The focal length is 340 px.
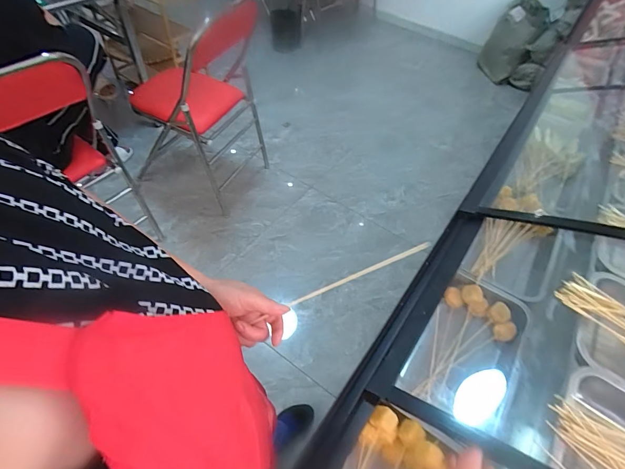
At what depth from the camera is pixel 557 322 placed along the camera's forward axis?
27.89 inches

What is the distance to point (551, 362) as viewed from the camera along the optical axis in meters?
0.665

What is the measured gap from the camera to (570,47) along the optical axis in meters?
1.052

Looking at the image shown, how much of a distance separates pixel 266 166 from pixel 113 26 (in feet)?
3.196

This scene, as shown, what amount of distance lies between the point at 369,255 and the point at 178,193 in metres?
1.132

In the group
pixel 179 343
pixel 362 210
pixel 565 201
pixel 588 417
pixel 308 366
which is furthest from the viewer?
pixel 362 210

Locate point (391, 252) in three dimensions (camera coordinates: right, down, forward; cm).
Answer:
(37.9, 8.7, 163.5)

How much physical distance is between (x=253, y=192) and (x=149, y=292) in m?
1.665

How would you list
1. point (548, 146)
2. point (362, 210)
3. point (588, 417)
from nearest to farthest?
point (588, 417) < point (548, 146) < point (362, 210)

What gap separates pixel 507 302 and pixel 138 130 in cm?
212.6

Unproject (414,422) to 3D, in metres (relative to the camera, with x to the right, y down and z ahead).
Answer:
(0.159, 0.294, 0.532)

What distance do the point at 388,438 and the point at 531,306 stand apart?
1.331ft

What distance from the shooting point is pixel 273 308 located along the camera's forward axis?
414mm

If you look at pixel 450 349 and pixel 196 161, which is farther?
pixel 196 161

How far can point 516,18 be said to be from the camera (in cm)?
211.5

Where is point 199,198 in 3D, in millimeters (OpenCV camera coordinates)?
(-599, -191, 1807)

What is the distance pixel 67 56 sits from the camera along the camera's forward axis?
0.857 meters

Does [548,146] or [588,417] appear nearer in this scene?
[588,417]

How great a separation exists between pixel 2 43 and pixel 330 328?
1289 millimetres

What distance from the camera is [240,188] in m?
1.882

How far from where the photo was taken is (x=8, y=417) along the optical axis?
0.150 metres

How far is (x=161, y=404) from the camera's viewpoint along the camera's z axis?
20.8cm
